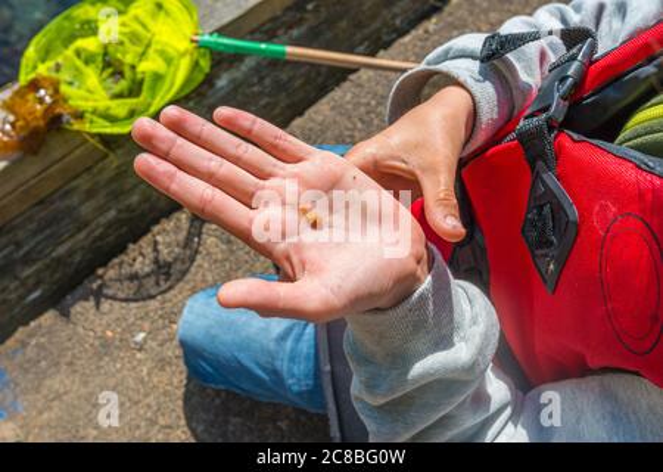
the black buckle on life jacket seen at (548, 226) tip-to-tip length: 2.7 inches
breadth of the hoodie cuff seen at (467, 78): 2.7 inches
the wooden stick handle grip opening: 0.4 inches
